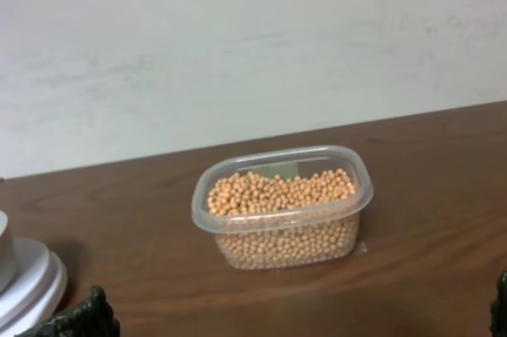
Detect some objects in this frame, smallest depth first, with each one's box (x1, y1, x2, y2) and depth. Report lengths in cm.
- clear plastic container: [192, 146, 373, 269], 32.5 cm
- tan soybean: [207, 169, 359, 269], 35.9 cm

